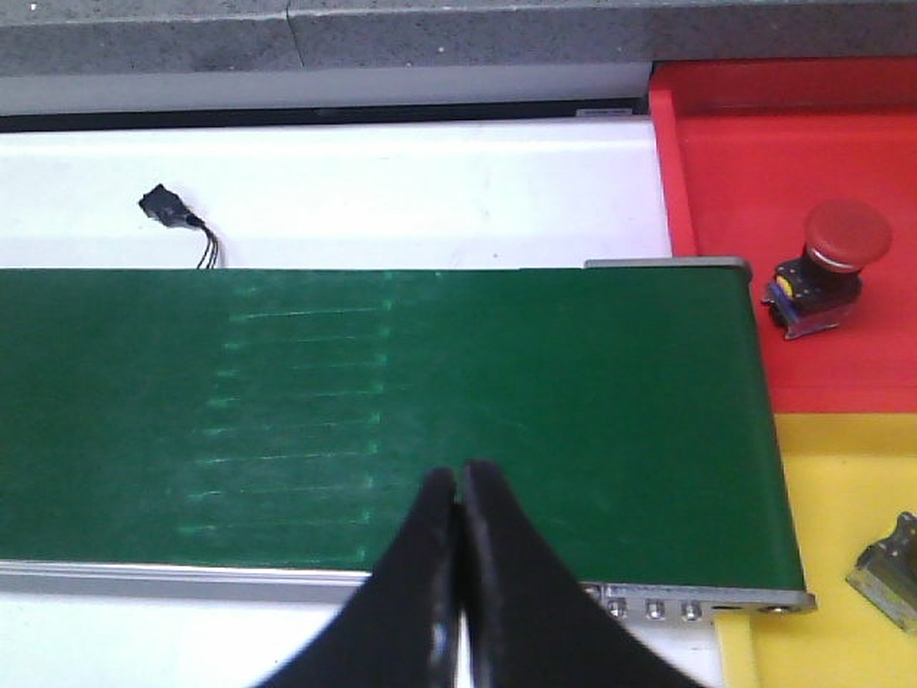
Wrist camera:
Considering the red button and the red tray @ <768, 139>, which is closer to the gripper's fingertip position? The red button.
What is the camera-frame offset (left/right, up/down, forward/back) of the yellow tray @ <851, 462> relative to the red button @ <848, 235>? 11 mm to the right, 108 mm down, 18 mm forward.
